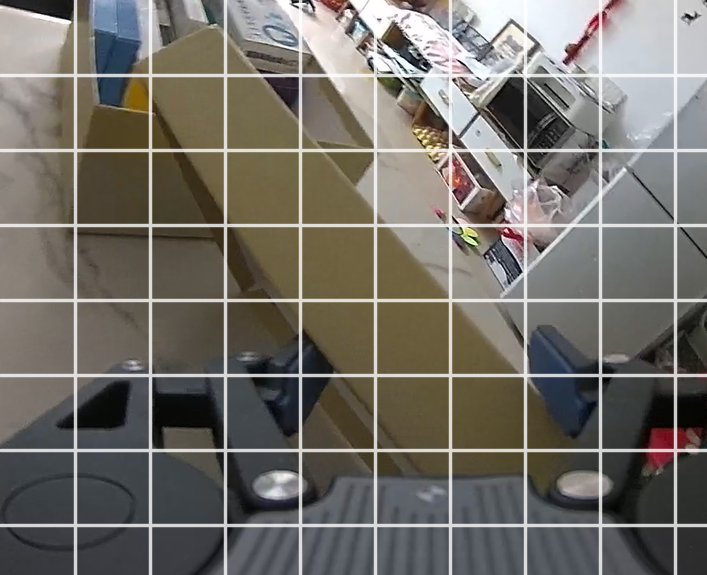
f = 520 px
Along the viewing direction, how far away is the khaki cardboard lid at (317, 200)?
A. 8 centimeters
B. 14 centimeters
B. 14 centimeters
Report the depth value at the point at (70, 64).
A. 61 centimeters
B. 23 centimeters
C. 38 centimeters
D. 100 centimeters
C. 38 centimeters
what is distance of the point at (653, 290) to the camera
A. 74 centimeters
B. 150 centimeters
B. 150 centimeters
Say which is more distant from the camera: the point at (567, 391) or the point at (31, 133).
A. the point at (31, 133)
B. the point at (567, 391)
A. the point at (31, 133)
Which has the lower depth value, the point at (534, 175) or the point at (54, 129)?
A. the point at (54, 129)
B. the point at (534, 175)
A. the point at (54, 129)
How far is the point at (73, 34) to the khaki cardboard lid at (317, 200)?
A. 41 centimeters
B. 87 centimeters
A. 41 centimeters
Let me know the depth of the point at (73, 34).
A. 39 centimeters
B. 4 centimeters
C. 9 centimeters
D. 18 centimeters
A. 39 centimeters
